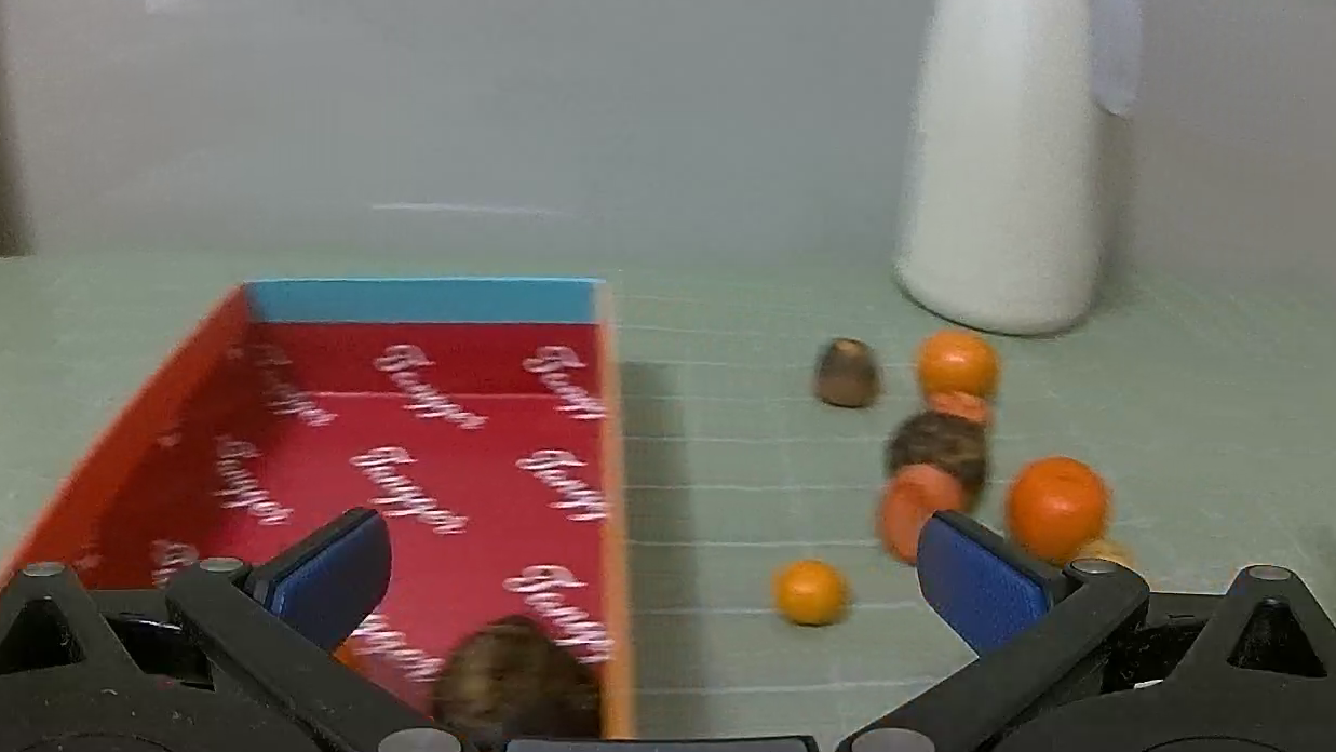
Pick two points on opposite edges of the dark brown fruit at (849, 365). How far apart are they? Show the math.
Physical span ≈ 3.1 cm
Edge pixels: (846, 406), (851, 339)
Apparent span = sqrt((851 - 846)^2 + (406 - 339)^2) = 67 px
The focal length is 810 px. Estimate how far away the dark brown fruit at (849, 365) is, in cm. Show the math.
Distance from the camera = focal length * physical span / apparent span = 810 * 3.1 / 67 = 37.5 cm
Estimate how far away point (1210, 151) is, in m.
0.517
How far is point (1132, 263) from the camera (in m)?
0.556
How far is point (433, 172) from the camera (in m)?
0.545
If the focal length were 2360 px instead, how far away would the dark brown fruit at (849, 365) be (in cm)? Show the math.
Distance from the camera = focal length * physical span / apparent span = 2360 * 3.1 / 67 = 109.2 cm
